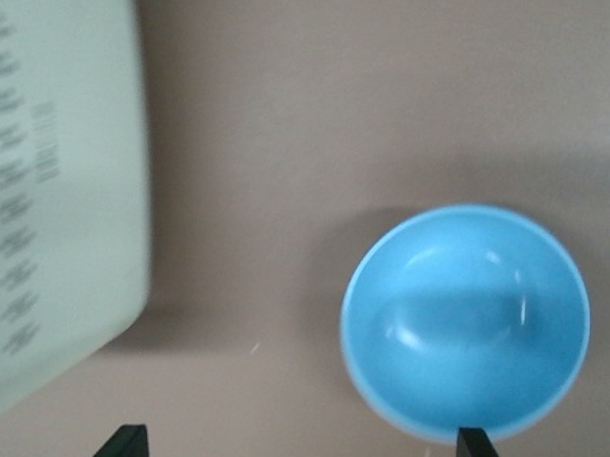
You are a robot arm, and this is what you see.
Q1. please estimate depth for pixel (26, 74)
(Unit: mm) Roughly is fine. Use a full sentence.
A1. In this image, the depth of pixel (26, 74) is roughly 212mm.

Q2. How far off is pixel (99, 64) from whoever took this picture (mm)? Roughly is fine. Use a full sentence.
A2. The photo places pixel (99, 64) at a depth of 264mm.

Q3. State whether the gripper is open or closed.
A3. The gripper is open.

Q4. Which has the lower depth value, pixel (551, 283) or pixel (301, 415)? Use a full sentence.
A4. Between pixel (551, 283) and pixel (301, 415), the one that comes first in depth is pixel (551, 283).

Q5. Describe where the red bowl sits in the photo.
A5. The bowl is blue, not red, and it sits at the lower right.

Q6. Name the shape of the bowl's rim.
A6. Round, like a circle.

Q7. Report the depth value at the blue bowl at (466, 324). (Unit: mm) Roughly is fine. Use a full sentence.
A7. The estimated depth of the blue bowl at (466, 324) from the camera is 316mm.

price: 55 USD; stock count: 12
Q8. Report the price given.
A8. The price is 55 USD.

